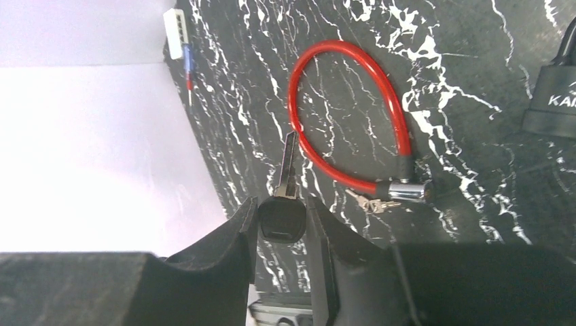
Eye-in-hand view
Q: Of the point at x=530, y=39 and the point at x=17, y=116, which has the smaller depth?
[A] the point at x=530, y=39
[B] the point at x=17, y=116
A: [A] the point at x=530, y=39
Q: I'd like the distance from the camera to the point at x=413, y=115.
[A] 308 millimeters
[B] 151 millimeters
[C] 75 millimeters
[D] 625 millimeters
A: [A] 308 millimeters
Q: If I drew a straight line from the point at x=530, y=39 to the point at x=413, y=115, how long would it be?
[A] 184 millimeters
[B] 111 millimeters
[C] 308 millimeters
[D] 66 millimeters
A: [B] 111 millimeters
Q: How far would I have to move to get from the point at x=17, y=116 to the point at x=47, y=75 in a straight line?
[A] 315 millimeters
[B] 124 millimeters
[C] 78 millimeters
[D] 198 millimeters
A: [B] 124 millimeters
